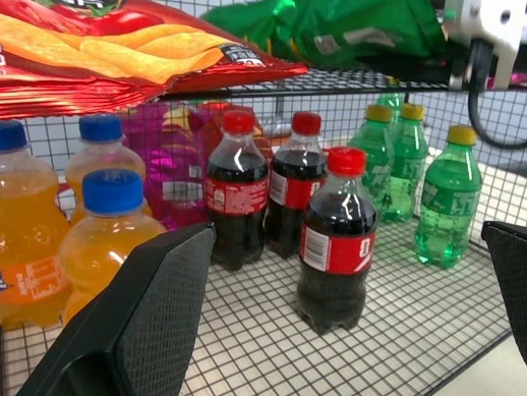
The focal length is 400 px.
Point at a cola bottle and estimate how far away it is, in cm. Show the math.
Position in the image: (339, 223)
Edge pixels: (327, 331), (348, 148)
Size in pixels = √((348 − 327)² + (331 − 148)²) = 184 px
Real size ≈ 15.6 cm
Distance from the camera = focal length × real size ÷ size in pixels = 400 × 15.6 ÷ 184 = 33.9 cm
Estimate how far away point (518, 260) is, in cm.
8.6
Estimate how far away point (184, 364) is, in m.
0.080
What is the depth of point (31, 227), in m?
0.281
